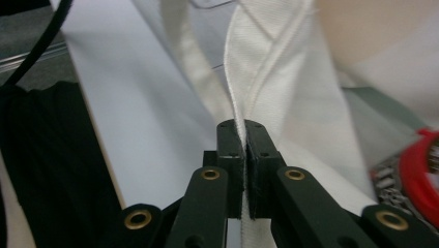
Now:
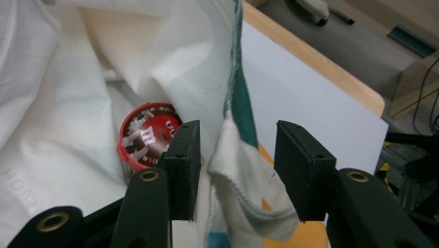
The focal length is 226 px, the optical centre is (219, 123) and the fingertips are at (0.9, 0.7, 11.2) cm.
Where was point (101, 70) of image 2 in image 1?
[334, 69]
